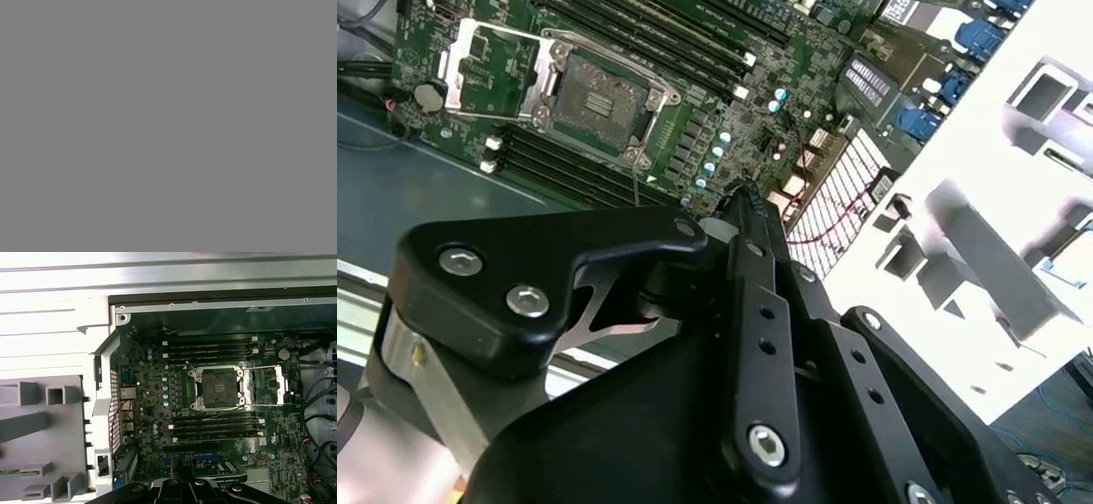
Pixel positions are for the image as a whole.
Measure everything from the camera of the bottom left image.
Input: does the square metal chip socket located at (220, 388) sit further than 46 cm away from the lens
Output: no
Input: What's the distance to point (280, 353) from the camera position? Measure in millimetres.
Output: around 364 mm
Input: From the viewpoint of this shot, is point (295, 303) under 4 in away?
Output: no
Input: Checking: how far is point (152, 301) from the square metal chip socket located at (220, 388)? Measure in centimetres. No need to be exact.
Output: around 20 cm
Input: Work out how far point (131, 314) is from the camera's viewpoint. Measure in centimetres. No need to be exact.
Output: around 22 cm
